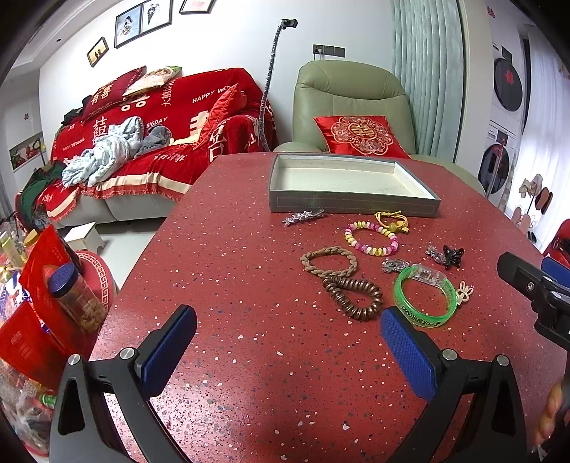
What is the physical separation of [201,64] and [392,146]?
5.289 ft

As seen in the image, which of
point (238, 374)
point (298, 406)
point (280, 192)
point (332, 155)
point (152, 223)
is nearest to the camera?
point (298, 406)

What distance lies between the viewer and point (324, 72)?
1023 millimetres

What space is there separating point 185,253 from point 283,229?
13.4 centimetres

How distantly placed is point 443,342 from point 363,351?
84mm

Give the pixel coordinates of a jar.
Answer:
[77,300]

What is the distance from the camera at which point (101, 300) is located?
0.398 m

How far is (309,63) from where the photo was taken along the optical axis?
1045mm

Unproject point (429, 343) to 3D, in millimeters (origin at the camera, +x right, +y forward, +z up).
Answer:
(59, 70, -41)

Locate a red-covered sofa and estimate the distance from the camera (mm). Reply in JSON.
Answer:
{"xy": [169, 163], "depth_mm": 930}

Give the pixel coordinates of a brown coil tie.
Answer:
(356, 293)

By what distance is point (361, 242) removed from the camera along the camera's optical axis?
0.892 feet

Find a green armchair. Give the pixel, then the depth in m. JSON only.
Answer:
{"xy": [352, 106], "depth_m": 1.077}

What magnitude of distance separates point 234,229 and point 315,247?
0.375 ft

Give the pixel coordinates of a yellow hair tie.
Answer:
(391, 219)

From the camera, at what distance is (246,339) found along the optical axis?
0.559ft

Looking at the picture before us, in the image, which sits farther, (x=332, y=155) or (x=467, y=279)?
(x=332, y=155)

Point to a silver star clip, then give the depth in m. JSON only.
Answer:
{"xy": [303, 216], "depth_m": 0.306}

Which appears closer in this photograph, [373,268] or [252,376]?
[252,376]

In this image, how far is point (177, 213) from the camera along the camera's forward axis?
341 millimetres

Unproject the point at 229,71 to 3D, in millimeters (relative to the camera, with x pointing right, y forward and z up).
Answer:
(-414, 1169, 1224)

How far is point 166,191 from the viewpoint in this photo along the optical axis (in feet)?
3.157

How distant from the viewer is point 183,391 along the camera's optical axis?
12.9cm
